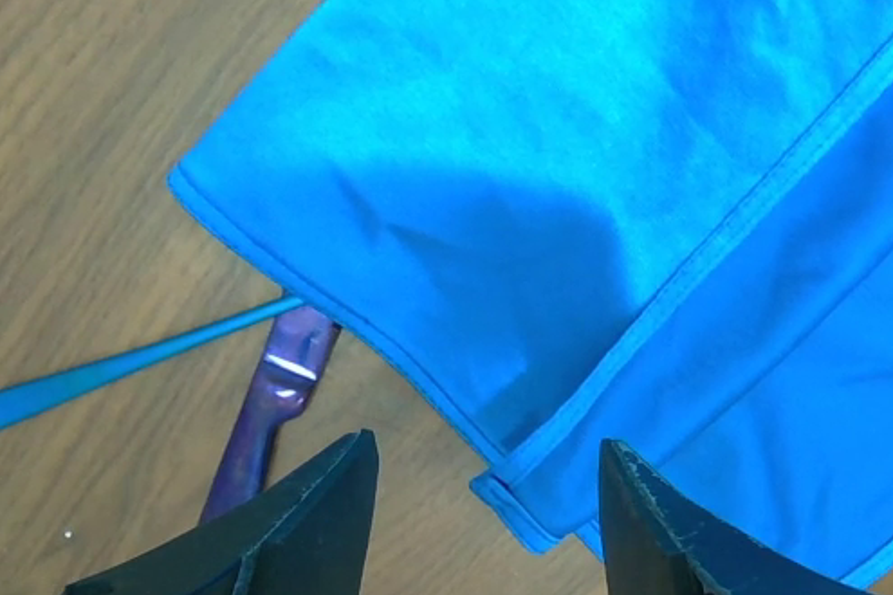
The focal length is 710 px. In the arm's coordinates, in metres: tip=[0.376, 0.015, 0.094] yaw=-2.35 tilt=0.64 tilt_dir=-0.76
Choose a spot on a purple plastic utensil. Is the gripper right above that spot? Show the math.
Purple plastic utensil: at (302, 339)
Where the gripper would land: (498, 369)
Gap right in the picture ≈ -0.061 m
Gap up in the picture ≈ 0.008 m
Picture right, in the arm's axes = (cos(yaw), sin(yaw)) = (cos(-2.35), sin(-2.35)) = (-0.703, -0.711)
Picture up, in the arm's axes = (-sin(yaw), cos(yaw)) = (0.711, -0.703)
Move = gap right × picture right + gap up × picture up = -0.061 × (-0.703, -0.711) + 0.008 × (0.711, -0.703) = (0.049, 0.038) m
New position = tip + move = (0.376, 0.015) + (0.049, 0.038) = (0.425, 0.053) m
Distance to move = √(0.049² + 0.038²) = 0.062 m
Lined up (within 0.02 m)? 0.062 ≥ 0.02, so no
